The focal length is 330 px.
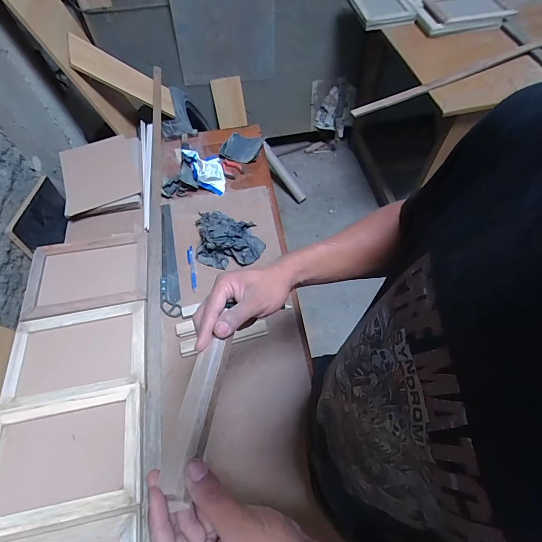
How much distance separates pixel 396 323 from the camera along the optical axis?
12.07 inches

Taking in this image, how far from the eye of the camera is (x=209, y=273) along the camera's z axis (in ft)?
2.786

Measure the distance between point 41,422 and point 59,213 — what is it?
3.094 feet

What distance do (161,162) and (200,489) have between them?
0.989 m

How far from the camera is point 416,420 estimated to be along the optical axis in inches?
10.89

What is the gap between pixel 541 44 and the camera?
4.229 feet

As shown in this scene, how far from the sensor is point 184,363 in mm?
747

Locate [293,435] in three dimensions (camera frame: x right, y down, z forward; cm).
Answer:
(4.4, 32.6, 65.0)

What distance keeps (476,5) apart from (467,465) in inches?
80.85

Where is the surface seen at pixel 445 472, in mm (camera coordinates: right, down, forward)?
(129, 149, 242)

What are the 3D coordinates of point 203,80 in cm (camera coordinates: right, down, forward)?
(-36.8, -104.0, 179.2)

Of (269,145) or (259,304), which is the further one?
(269,145)

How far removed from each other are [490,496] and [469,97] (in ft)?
4.276

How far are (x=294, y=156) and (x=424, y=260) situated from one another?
1.986 meters

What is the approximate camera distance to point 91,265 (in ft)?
2.818

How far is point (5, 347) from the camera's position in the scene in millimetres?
927

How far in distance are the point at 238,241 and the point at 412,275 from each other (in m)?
0.584

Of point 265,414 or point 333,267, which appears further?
point 265,414

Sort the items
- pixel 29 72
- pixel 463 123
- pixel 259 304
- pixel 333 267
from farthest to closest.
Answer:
pixel 463 123 → pixel 29 72 → pixel 333 267 → pixel 259 304

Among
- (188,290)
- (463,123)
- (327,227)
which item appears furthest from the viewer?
(327,227)

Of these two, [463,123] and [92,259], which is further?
[463,123]

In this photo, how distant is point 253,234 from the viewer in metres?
0.904

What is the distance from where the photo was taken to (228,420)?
66.2 centimetres
